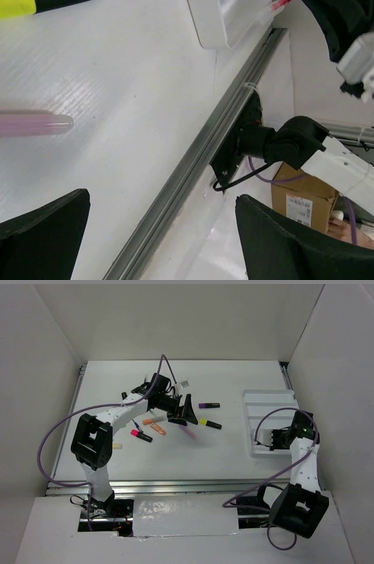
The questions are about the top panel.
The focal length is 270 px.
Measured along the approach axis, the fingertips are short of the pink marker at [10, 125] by 6.8cm.
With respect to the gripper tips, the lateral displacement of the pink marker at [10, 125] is 11.5cm to the left.
